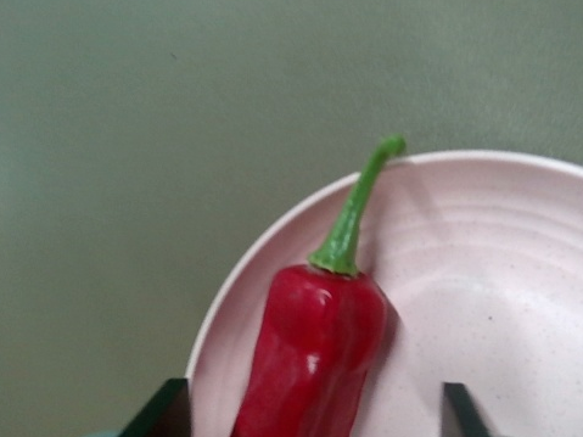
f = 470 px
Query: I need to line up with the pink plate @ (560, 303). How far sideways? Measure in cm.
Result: 8.0 cm right
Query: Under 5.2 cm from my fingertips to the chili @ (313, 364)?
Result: Yes
